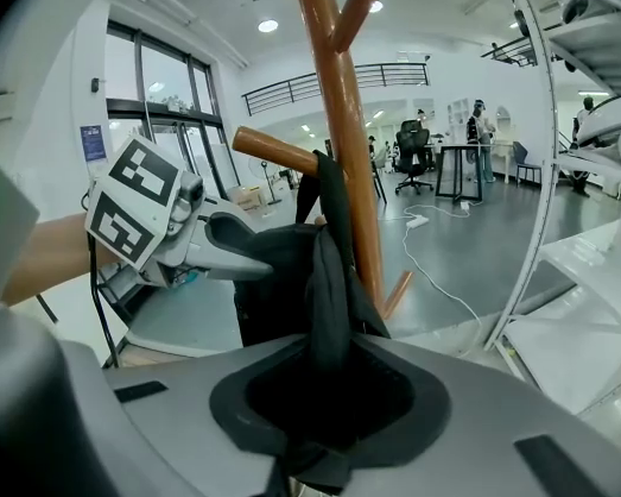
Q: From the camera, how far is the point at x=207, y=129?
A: approx. 374.5 centimetres
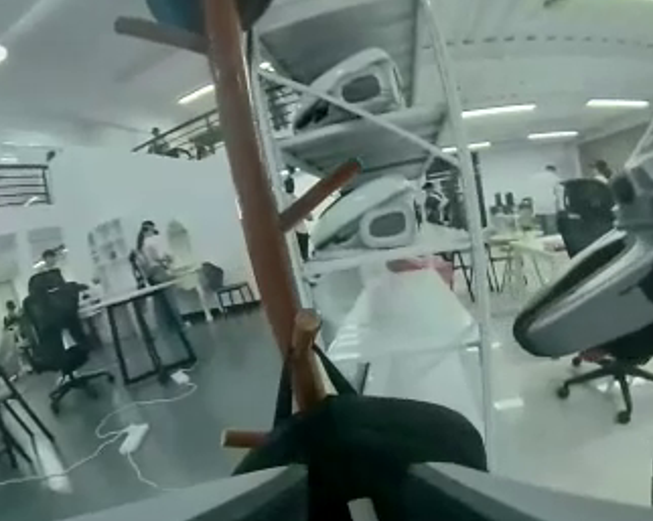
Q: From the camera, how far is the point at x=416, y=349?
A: approx. 99.7 centimetres
